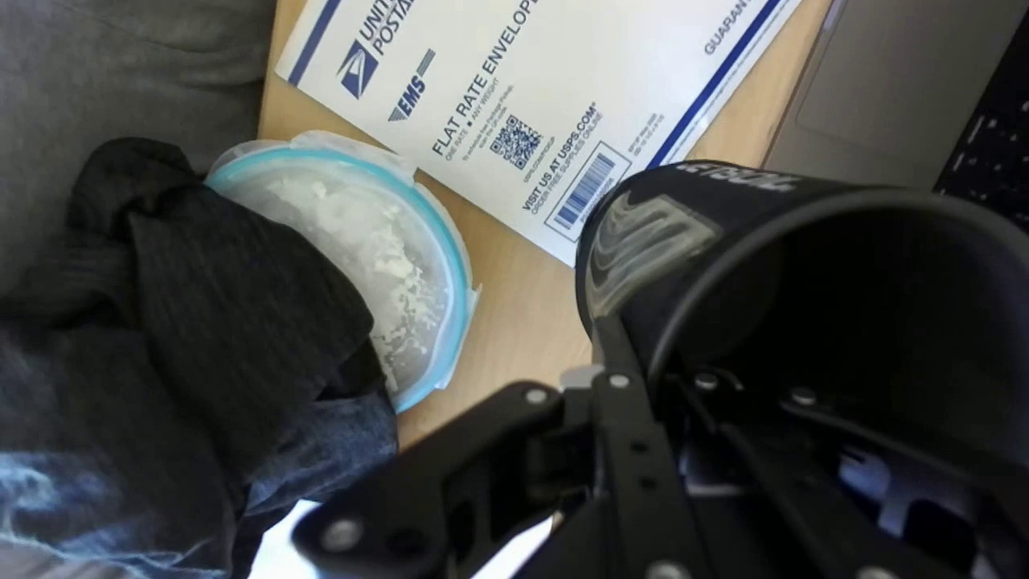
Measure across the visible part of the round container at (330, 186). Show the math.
Actual span ≈ 14.3 cm
Edge pixels: (282, 142), (458, 353)
Apparent span = sqrt((458 - 282)^2 + (353 - 142)^2) = 275 px
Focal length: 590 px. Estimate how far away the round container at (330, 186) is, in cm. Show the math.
Distance = focal length * actual span / apparent span = 590 * 14.3 / 275 = 30.7 cm
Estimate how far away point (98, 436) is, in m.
0.246
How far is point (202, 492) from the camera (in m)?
0.275
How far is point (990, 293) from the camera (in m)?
0.150
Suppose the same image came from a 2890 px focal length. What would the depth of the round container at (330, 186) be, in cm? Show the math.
Distance = focal length * actual span / apparent span = 2890 * 14.3 / 275 = 150.3 cm
